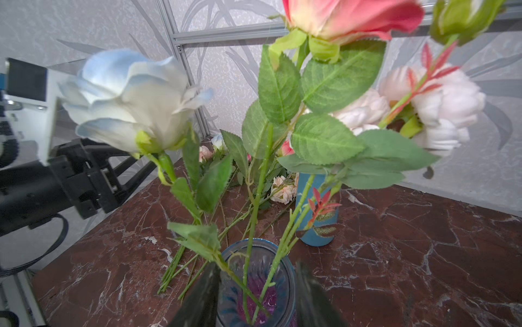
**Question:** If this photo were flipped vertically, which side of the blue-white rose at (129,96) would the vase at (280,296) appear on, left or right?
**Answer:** right

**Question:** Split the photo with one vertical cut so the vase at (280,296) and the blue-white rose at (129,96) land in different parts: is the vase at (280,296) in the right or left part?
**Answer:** right

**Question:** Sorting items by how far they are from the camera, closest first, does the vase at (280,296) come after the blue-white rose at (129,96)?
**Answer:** yes

